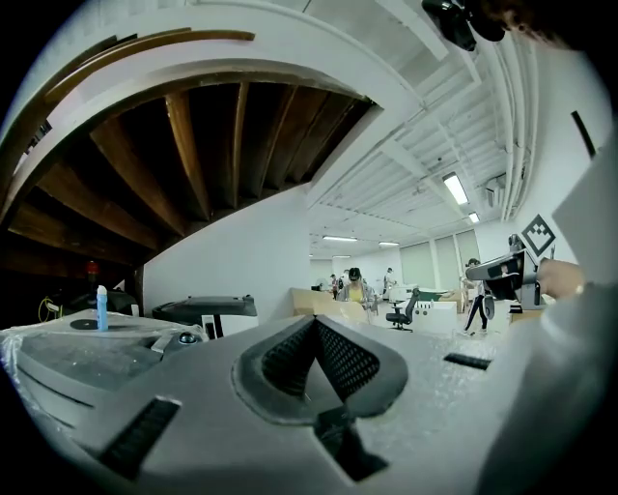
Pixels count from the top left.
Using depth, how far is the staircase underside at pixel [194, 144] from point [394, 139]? 1.79 m
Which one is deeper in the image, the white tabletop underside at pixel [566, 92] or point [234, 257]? I'd need a view that shows the white tabletop underside, and this one doesn't.
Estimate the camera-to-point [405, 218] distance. 3.38 m
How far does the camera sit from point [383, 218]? 3.38 m
